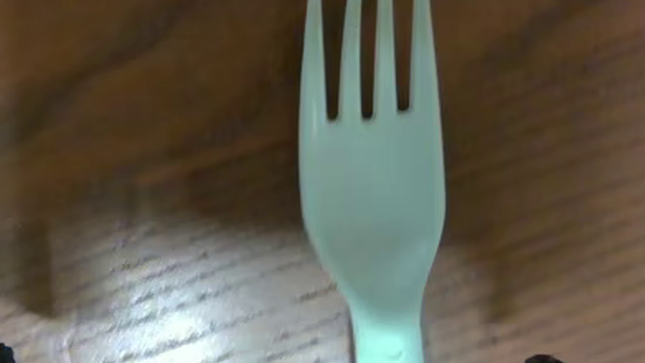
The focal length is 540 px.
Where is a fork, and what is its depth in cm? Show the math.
Pixel: (371, 157)
Edge pixels: (309, 235), (441, 229)
Apparent size = √((441 − 309)² + (235 − 229)²) = 132 px
Actual size ≈ 2.5 cm
Distance from the camera = focal length × actual size ÷ apparent size = 540 × 2.5 ÷ 132 = 10.2 cm
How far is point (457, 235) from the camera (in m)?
0.103
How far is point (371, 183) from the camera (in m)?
0.097
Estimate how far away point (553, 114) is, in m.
0.096
